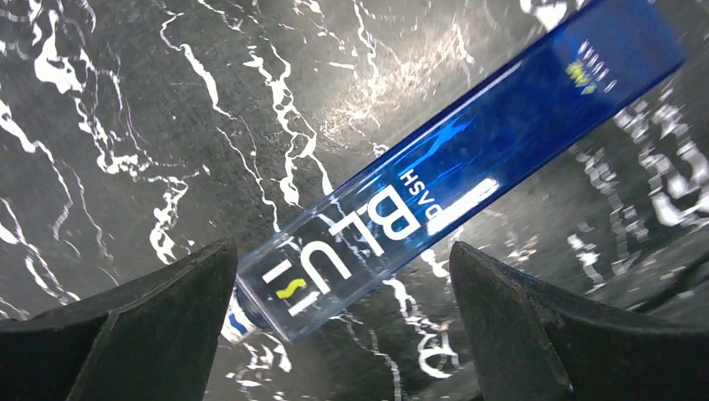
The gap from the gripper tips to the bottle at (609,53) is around 179 millimetres.
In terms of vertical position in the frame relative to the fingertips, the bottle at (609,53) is further up.
